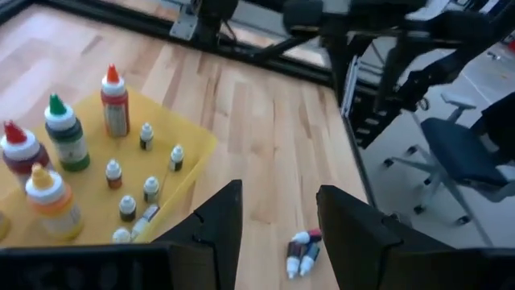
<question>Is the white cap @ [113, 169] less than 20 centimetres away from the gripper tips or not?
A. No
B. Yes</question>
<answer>A</answer>
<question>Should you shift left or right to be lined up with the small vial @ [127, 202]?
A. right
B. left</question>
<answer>B</answer>
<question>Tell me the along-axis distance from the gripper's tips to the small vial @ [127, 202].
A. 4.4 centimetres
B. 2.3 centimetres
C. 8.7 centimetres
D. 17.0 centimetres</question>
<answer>D</answer>
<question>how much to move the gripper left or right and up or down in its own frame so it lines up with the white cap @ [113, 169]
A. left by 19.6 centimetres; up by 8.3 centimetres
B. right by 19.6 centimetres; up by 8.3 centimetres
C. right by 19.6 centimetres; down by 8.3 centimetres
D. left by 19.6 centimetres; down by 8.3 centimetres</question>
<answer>D</answer>
